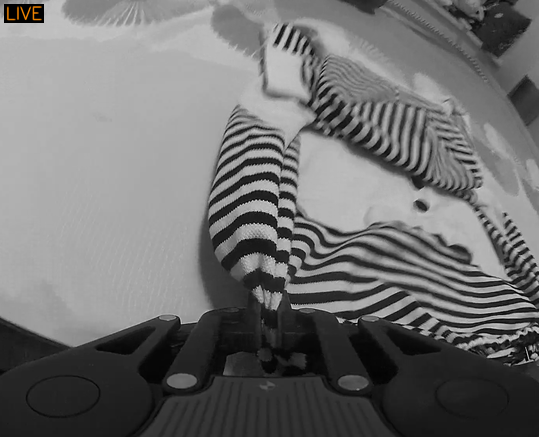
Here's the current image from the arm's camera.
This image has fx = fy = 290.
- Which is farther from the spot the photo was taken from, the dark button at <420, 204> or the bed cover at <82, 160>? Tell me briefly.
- The dark button is further.
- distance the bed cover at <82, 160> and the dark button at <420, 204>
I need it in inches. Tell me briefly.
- It comes to 15.6 in.
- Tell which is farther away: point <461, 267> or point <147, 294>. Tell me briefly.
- I'd go with point <461, 267>.
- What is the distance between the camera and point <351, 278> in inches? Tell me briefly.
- Looks like 9.9 in.
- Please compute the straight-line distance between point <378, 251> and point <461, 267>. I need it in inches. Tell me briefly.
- I get 5.7 in.
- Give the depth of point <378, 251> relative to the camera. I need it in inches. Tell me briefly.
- 10.9 in, roughly.
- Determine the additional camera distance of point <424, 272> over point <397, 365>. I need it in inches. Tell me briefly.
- It's 8.9 in deeper.
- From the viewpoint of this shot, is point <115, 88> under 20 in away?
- Yes
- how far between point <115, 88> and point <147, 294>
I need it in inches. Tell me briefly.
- About 9.4 in apart.
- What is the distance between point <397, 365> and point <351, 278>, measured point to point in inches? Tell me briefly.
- Around 7.7 in, point to point.
